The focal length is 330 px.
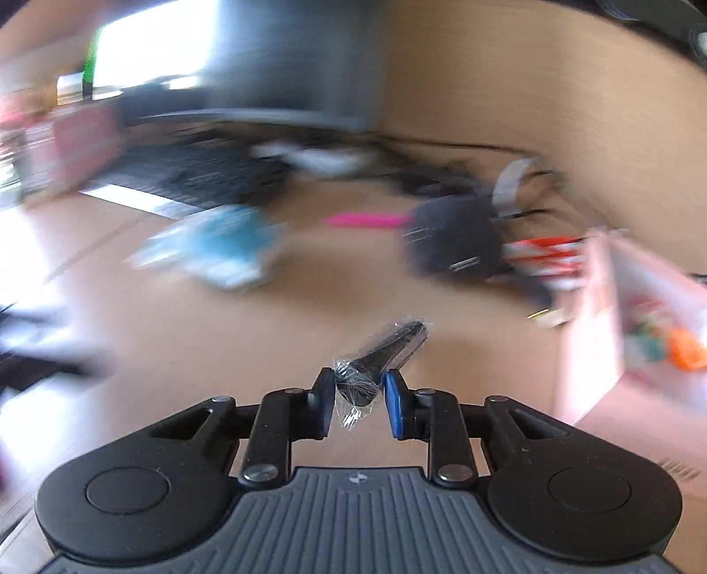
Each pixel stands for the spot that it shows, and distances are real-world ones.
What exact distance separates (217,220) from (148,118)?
0.485 meters

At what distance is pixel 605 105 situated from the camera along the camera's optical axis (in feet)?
0.824

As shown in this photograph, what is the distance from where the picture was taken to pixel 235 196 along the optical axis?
0.320 metres

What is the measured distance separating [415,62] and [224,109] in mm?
278

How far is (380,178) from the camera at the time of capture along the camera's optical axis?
16.84 inches

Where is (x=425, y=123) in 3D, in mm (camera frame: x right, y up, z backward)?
(91, 244, -398)

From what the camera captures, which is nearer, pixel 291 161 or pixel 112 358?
pixel 112 358

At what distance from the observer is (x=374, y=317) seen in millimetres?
239

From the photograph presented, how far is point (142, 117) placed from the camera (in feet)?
1.610

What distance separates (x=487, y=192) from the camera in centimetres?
33.9

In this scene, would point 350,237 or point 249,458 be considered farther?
point 350,237

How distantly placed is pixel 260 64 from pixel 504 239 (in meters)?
0.363

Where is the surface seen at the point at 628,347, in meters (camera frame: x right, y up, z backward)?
(0.233, -0.039, -0.212)

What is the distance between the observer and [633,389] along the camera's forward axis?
0.113 m

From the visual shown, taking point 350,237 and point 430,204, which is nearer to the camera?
point 430,204

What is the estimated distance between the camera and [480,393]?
0.631ft

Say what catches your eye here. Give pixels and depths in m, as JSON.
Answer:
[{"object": "pink rectangular box", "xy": [587, 309], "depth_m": 0.179}]

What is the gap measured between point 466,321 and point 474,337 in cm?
1.6
